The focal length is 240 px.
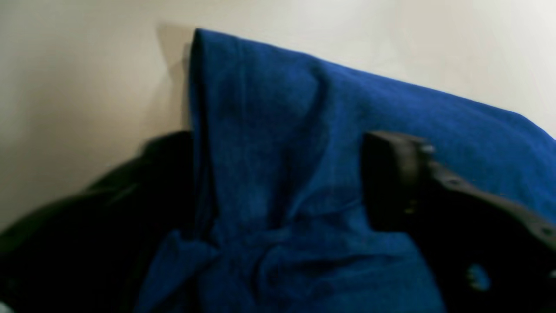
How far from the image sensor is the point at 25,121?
0.093 meters

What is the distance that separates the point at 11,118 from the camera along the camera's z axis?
0.301 ft

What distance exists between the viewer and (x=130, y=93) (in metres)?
0.107

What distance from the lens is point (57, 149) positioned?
0.096 m

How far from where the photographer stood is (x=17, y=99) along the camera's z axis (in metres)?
0.093

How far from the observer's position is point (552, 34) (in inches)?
9.58

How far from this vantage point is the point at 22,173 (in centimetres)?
9.2
